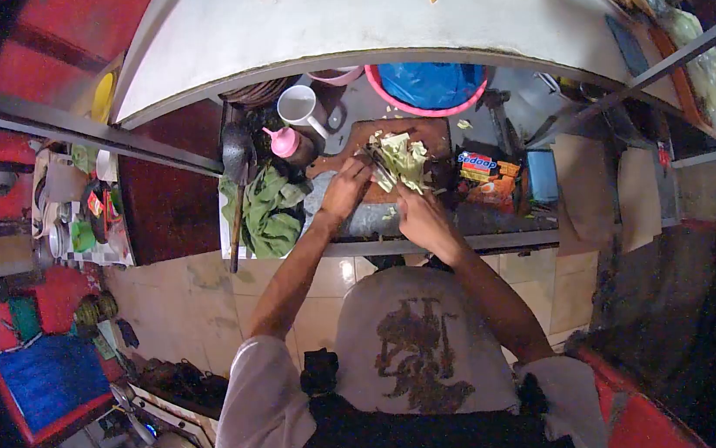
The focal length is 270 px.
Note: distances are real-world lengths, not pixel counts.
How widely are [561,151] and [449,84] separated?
318 millimetres

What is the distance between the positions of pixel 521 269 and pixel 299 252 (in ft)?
4.554

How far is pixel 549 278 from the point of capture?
4.245 ft

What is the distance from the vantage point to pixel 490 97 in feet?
1.671

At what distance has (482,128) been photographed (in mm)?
508

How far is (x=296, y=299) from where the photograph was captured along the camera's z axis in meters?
0.433

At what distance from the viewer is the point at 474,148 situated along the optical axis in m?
0.507

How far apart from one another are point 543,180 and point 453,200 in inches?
8.91

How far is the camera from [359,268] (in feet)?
4.420

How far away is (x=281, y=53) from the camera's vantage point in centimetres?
22.0

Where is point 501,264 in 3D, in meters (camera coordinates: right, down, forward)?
(0.800, 0.227, 1.341)

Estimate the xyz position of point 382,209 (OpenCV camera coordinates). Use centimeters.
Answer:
(4.8, -2.9, 53.9)

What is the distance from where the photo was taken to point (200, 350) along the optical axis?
156.1 cm

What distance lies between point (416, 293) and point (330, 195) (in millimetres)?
233

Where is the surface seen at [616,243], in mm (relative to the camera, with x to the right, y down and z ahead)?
(715, 57, 482)

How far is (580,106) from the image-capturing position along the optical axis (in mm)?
440
